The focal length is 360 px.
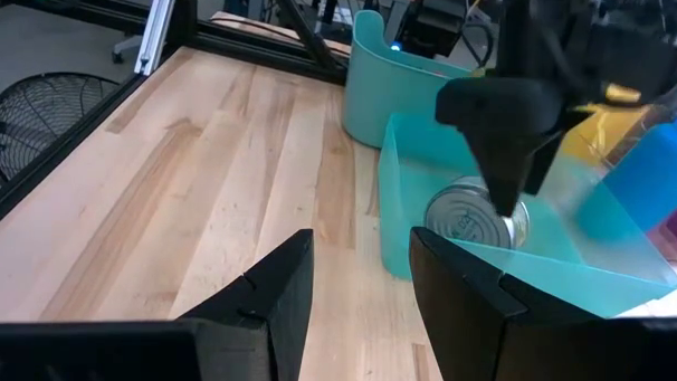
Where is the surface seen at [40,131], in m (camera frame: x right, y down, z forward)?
(-0.748, -0.148, 0.891)

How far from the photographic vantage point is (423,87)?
38.8cm

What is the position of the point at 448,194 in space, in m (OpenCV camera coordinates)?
(0.096, 0.004, 0.319)

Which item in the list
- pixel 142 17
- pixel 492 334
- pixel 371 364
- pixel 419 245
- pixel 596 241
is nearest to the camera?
pixel 492 334

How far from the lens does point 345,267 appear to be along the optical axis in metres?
0.315

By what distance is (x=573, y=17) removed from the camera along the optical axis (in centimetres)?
21.5

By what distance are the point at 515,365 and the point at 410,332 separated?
0.245 metres

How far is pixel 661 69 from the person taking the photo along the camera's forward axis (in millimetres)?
202

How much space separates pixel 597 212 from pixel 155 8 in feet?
1.940

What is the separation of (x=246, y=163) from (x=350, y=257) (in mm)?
150

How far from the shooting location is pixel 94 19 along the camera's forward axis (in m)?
0.526

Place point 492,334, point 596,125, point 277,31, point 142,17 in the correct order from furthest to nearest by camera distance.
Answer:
point 277,31
point 142,17
point 596,125
point 492,334

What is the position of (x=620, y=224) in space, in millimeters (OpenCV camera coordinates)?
(288, 34, 370)

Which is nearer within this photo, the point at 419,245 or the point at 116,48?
the point at 419,245

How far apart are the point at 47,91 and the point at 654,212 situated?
3.999 ft

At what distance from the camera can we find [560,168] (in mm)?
451

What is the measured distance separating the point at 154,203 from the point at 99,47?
2265 mm

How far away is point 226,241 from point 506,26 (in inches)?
10.31

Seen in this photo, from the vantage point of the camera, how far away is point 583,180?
16.76 inches

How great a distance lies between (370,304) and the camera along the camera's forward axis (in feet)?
0.966

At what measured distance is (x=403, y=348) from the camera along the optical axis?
273 millimetres

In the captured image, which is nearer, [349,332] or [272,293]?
[272,293]
